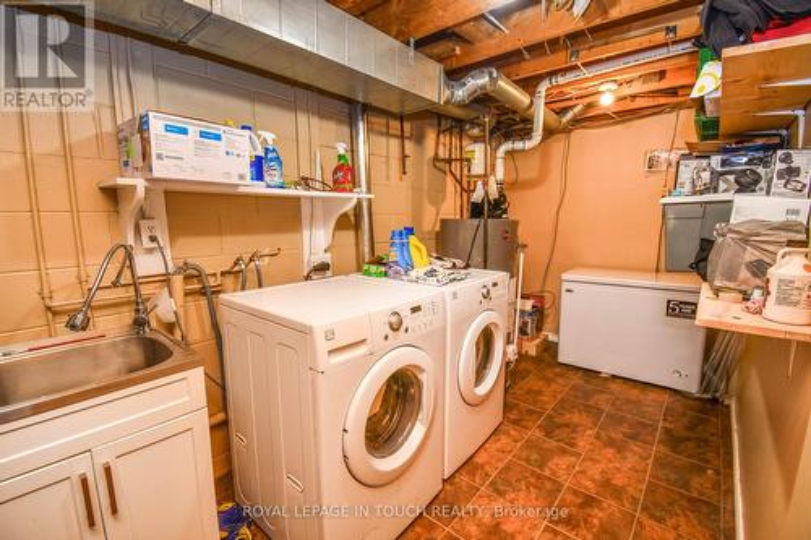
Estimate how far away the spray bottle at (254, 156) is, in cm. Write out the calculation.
Opposite edges: (248, 124), (259, 182)
True size: about 25.2 cm
Size in pixels = sqrt((259 - 248)^2 + (182 - 124)^2) = 59 px
Focal length: about 360 px
Distance from the camera = focal length * true size / size in pixels = 360 * 25.2 / 59 = 153.8 cm
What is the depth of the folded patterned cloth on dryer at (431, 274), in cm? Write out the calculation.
Opposite edges: (406, 273), (466, 278)
True size: about 30.0 cm
Size in pixels = sqrt((466 - 406)^2 + (278 - 273)^2) = 60 px
Distance from the camera = focal length * true size / size in pixels = 360 * 30.0 / 60 = 180.0 cm
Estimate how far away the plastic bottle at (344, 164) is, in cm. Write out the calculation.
Opposite edges: (343, 143), (342, 191)
True size: about 27.1 cm
Size in pixels = sqrt((343 - 342)^2 + (191 - 143)^2) = 48 px
Distance from the camera = focal length * true size / size in pixels = 360 * 27.1 / 48 = 203.2 cm
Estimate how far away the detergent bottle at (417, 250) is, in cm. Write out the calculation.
Opposite edges: (411, 226), (422, 269)
True size: about 24.1 cm
Size in pixels = sqrt((422 - 411)^2 + (269 - 226)^2) = 44 px
Distance from the camera = focal length * true size / size in pixels = 360 * 24.1 / 44 = 197.2 cm
